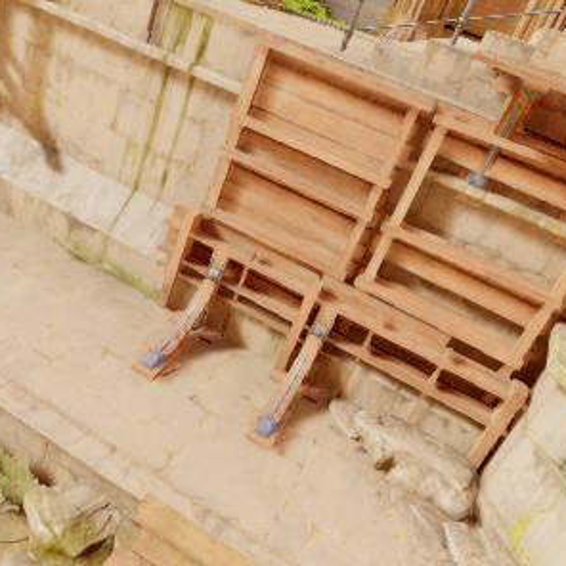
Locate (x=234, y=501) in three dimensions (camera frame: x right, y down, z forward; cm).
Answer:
(-47, 195, 562)

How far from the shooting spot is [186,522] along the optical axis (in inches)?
204

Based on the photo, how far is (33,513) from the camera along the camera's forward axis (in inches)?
207

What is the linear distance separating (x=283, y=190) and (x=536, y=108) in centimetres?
269

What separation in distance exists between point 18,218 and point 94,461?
427 cm

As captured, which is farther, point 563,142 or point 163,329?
point 163,329

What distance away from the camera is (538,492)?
236 inches

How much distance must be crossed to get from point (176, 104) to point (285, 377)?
350 centimetres

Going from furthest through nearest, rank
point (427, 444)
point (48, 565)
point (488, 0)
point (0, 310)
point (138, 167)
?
point (488, 0) > point (138, 167) > point (427, 444) > point (0, 310) > point (48, 565)

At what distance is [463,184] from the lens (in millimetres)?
6400

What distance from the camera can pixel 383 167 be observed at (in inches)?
255

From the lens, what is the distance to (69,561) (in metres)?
5.09

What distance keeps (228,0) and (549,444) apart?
713 centimetres

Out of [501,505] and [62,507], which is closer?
[62,507]

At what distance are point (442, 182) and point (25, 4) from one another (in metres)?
5.67

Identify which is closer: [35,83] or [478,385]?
[478,385]

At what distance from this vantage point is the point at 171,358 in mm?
6849

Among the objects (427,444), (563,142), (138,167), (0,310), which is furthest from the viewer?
(138,167)

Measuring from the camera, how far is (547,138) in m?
6.14

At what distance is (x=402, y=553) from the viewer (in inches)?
232

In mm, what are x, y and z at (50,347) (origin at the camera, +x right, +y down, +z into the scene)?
(-2498, 673, 6365)

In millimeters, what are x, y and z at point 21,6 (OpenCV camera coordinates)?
(-3414, -3607, 7461)

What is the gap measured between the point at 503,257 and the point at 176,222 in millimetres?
3684
